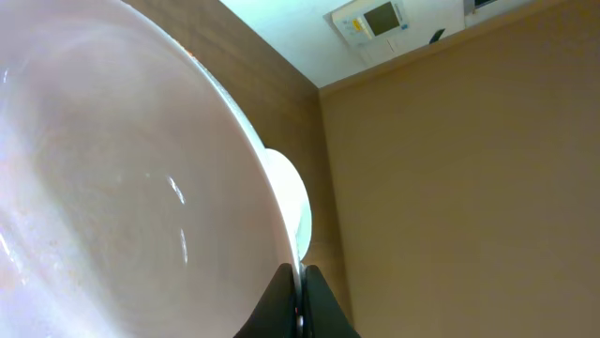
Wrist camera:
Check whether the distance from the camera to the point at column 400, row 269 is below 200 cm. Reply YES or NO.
YES

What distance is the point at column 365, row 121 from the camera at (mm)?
Roughly 764 mm

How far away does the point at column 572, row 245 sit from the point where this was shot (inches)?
Roughly 21.8 in

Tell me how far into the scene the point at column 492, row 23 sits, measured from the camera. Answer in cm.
Roughly 67.3 cm

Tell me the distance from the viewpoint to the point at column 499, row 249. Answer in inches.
Roughly 23.6 in

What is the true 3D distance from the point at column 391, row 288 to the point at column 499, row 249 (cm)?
Roughly 23.1 cm

